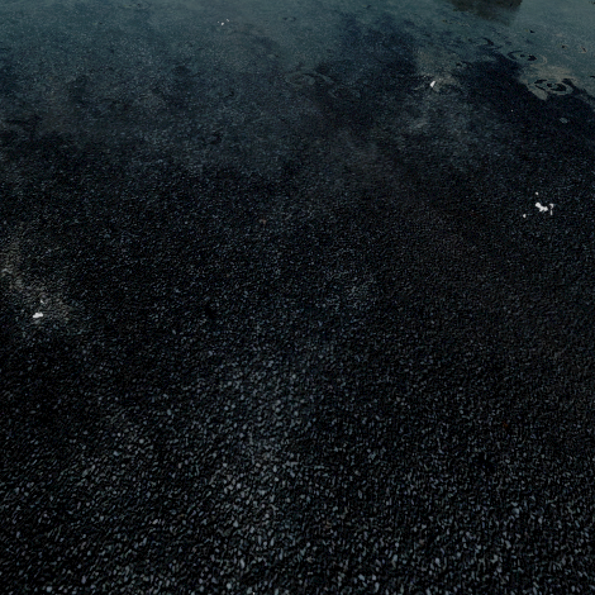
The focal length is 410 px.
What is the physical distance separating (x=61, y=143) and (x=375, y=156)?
1649 mm

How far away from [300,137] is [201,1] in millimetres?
2696

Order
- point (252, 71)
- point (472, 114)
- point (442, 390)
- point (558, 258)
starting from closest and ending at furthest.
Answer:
point (442, 390), point (558, 258), point (472, 114), point (252, 71)

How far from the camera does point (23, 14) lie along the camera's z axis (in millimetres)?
3366

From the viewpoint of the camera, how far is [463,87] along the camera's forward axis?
9.42 ft

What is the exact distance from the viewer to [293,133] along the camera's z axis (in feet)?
7.55

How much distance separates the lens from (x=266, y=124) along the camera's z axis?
2.35 m

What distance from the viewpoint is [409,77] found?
116 inches

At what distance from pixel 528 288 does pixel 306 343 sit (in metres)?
0.92

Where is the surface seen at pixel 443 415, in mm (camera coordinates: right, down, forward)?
(437, 356, 1222)

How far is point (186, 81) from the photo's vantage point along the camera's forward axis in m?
2.67

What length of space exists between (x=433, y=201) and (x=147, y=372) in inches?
58.4

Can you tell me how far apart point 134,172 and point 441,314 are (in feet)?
5.07

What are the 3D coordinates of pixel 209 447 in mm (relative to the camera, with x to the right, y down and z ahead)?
(-244, 415, 1113)

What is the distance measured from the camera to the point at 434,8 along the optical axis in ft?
13.8

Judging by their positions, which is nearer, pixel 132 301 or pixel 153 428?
pixel 153 428

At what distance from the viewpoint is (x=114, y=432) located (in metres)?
1.12

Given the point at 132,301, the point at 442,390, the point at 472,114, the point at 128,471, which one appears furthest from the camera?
the point at 472,114

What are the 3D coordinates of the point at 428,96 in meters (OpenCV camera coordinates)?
(0.88, -1.34, 2.74)

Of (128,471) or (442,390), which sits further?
(442,390)

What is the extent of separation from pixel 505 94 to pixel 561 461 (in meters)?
2.61

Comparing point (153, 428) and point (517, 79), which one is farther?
point (517, 79)

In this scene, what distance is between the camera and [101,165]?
1979mm
